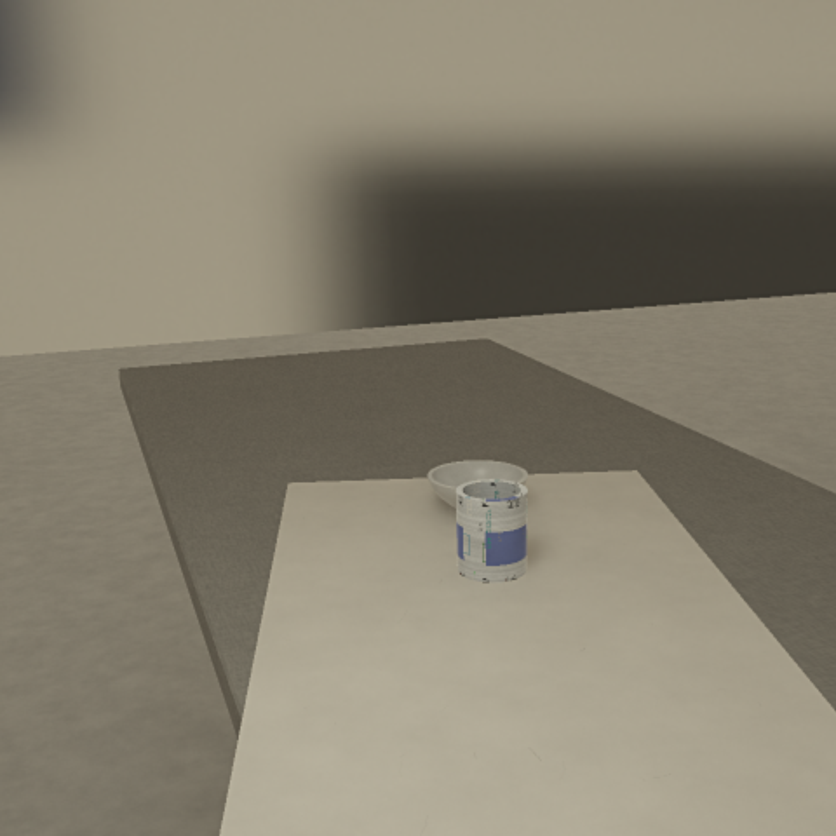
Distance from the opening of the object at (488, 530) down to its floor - 2 inches
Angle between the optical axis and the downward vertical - 76°
